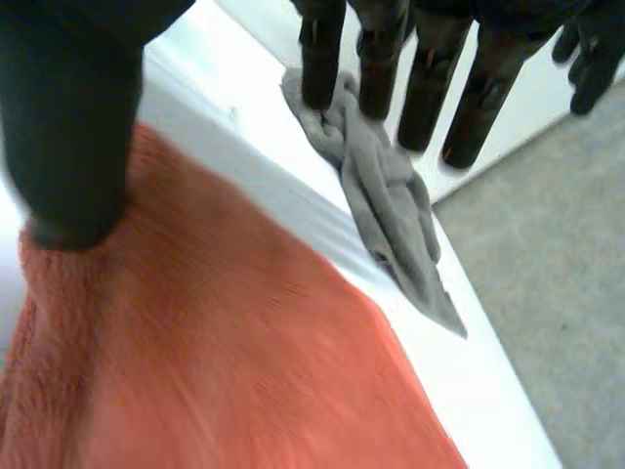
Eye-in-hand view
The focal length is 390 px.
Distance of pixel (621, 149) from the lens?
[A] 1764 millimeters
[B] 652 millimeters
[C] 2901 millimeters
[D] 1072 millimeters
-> [B]
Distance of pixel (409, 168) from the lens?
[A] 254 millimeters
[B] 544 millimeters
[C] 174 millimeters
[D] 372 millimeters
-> [B]
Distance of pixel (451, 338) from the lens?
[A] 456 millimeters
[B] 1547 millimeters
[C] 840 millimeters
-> [A]
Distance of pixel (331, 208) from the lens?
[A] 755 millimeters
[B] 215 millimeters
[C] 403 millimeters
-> [C]
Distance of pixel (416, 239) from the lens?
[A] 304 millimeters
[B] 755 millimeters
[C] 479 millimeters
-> [C]
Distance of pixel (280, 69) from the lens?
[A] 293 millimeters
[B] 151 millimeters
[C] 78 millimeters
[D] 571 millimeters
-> [D]
